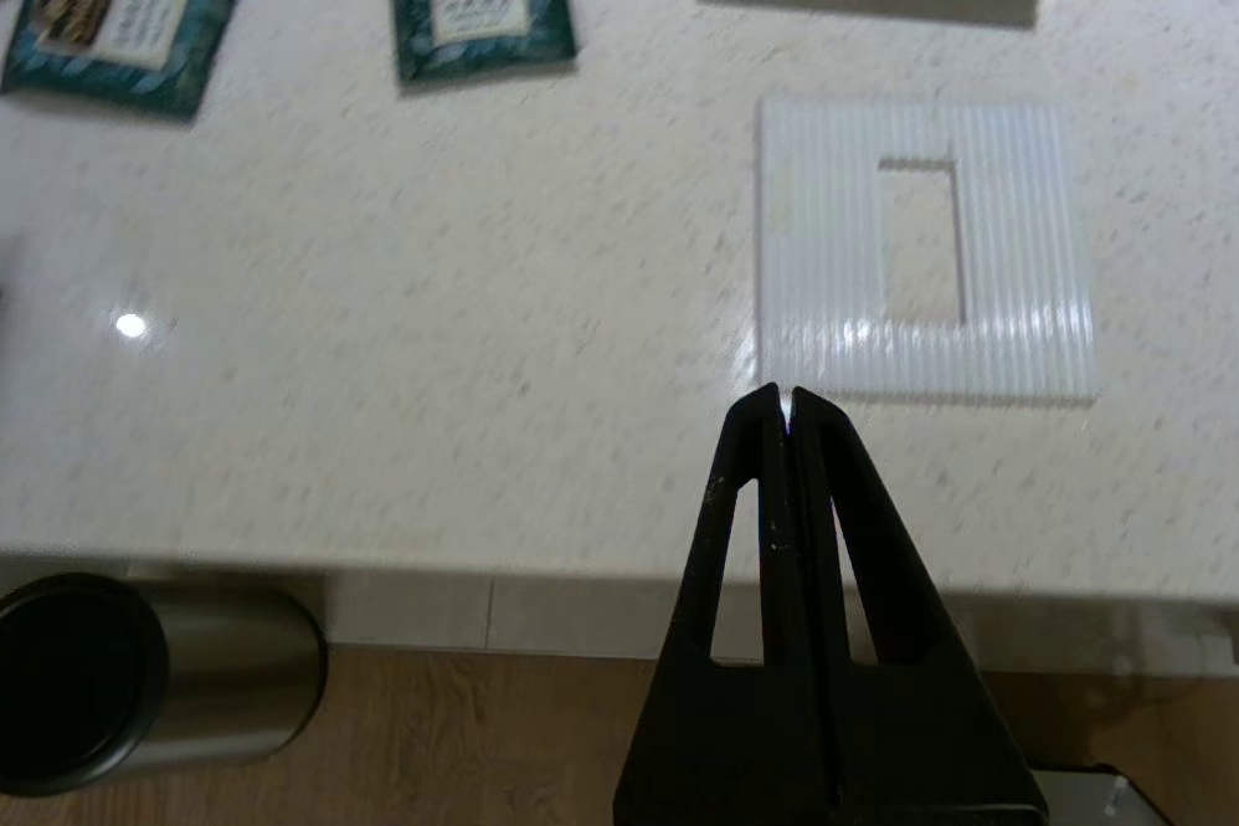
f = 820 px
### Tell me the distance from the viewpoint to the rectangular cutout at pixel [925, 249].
~31.1 centimeters.

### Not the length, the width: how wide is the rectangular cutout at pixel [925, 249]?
~2.8 centimeters.

